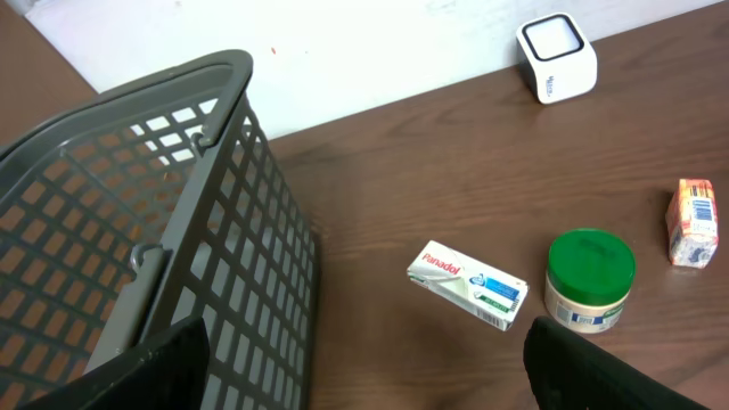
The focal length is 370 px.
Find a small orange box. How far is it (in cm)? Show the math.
Location: (691, 218)
Edge pixels: (689, 178), (694, 267)
Span in the image = √((694 - 689)² + (267 - 178)²) = 89 px
Physical span ≈ 8.7 cm
Depth = focal length × physical span / span in the image = 370 × 8.7 / 89 = 36.2 cm
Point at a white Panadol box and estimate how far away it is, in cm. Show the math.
Location: (472, 284)
Edge pixels: (417, 257), (519, 308)
Span in the image = √((519 - 417)² + (308 - 257)²) = 114 px
Physical span ≈ 12.1 cm
Depth = focal length × physical span / span in the image = 370 × 12.1 / 114 = 39.3 cm
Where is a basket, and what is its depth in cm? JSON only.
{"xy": [99, 166], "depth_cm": 43.7}
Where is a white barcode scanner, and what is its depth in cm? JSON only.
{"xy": [558, 58], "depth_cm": 54.0}
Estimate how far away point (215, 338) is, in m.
0.236
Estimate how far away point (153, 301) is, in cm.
17.6
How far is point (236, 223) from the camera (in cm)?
30.4
